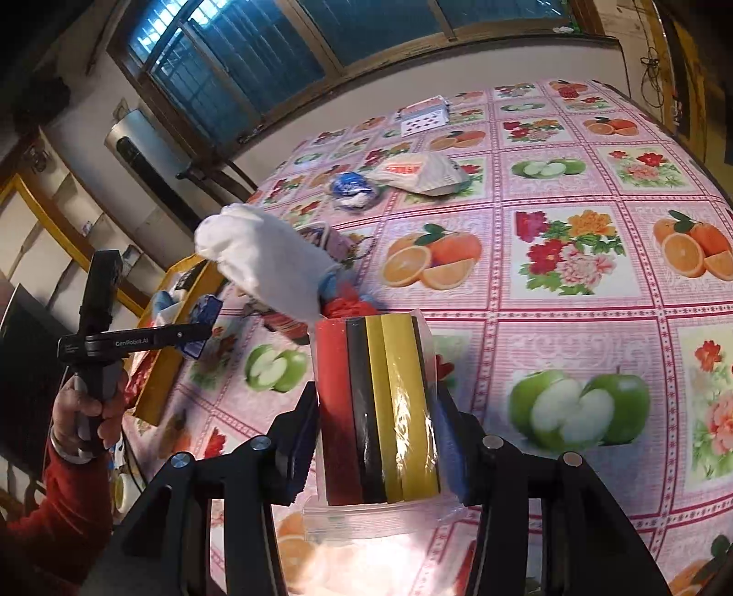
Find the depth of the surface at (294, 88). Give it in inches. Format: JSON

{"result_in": 49.8}

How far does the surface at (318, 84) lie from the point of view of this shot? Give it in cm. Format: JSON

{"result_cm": 116.9}

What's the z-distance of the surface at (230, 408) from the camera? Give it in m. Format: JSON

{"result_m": 0.243}

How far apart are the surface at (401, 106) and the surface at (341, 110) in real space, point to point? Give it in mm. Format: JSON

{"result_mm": 327}

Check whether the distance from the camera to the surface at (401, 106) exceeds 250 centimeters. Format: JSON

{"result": false}

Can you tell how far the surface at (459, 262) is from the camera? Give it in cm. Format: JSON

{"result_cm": 21.8}

